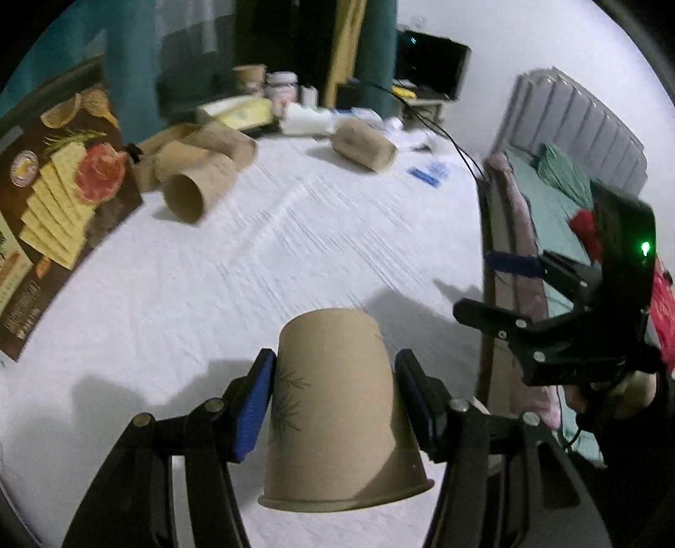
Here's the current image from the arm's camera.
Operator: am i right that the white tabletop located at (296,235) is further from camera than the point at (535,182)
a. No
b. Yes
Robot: a.
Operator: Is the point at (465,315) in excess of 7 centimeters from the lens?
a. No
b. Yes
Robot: b.
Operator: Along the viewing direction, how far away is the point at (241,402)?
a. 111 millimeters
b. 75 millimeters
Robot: b.
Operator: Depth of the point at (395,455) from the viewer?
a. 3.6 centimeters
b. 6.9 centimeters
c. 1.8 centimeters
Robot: b.
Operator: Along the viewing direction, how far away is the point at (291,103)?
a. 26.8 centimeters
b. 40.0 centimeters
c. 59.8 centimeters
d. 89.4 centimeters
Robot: b.
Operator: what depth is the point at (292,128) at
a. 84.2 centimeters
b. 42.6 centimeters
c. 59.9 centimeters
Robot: b.
